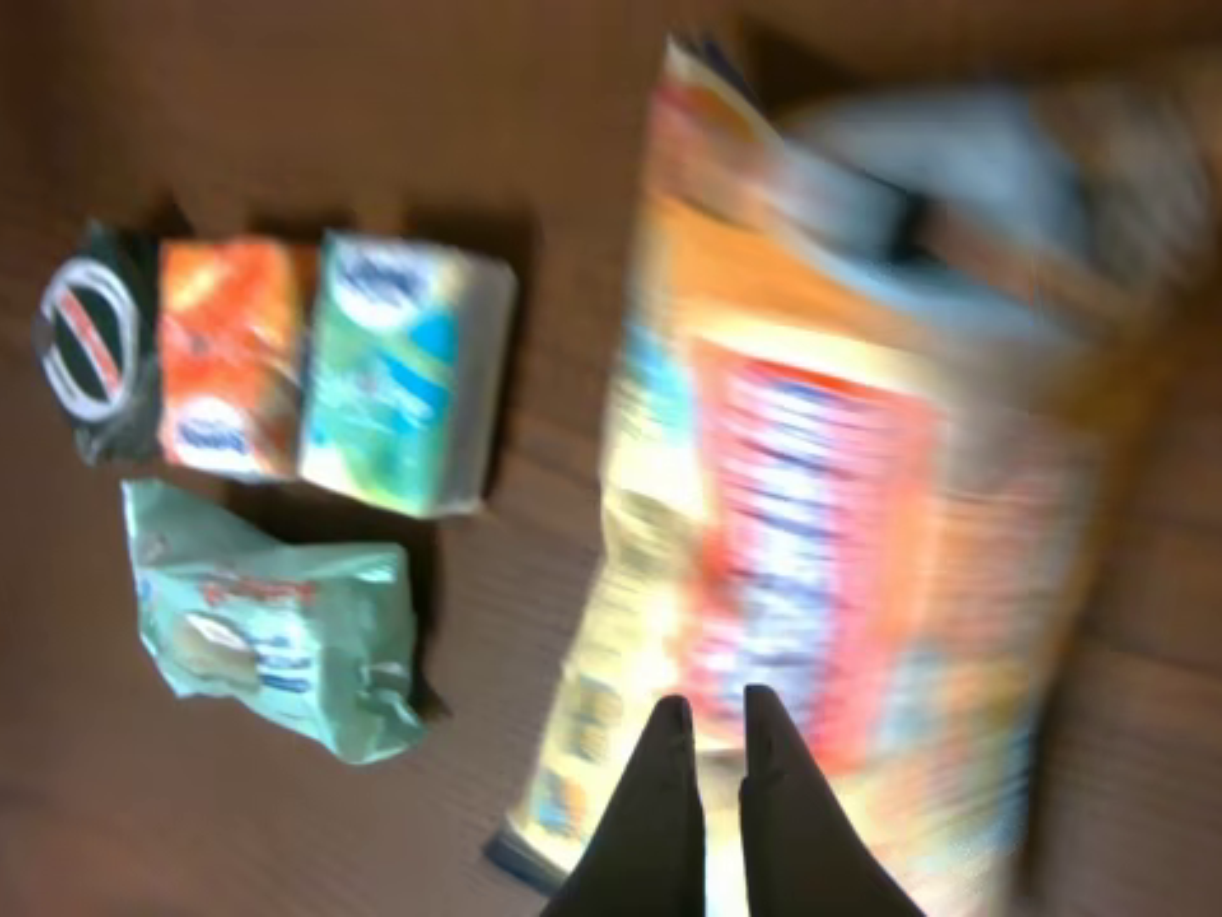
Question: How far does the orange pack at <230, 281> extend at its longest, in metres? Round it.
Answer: Best guess, 0.07 metres.

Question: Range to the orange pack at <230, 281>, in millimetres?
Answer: About 255 millimetres.

